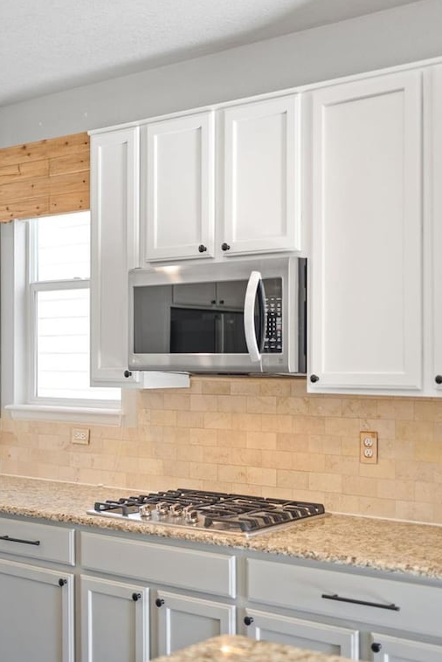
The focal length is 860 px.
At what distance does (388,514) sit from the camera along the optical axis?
130 inches

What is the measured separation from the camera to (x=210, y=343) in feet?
10.9

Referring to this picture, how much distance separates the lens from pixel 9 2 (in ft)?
10.7

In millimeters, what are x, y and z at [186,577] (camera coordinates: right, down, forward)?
(-124, 893, 3071)

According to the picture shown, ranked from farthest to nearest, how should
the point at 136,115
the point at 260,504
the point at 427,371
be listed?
the point at 136,115 > the point at 260,504 > the point at 427,371

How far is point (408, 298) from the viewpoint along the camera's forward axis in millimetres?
2938

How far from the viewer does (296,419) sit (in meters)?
3.58

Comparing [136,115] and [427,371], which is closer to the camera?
[427,371]

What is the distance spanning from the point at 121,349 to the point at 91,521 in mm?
775

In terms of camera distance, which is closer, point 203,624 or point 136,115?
point 203,624

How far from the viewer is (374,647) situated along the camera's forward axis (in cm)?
260

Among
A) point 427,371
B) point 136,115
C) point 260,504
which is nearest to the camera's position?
point 427,371

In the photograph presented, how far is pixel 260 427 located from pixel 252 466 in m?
0.17

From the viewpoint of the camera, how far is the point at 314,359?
3.13 meters

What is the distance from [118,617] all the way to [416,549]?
3.99 ft

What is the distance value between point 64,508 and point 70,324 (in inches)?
48.8

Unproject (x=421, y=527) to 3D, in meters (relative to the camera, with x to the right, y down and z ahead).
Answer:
(0.74, 0.72, 3.16)

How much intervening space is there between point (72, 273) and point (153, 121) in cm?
117

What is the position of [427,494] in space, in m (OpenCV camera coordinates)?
(0.77, 0.61, 3.21)

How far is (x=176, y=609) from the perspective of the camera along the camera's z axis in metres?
3.09

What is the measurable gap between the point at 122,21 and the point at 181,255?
3.12 feet

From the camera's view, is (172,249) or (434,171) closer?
(434,171)

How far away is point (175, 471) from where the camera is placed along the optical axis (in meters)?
3.95
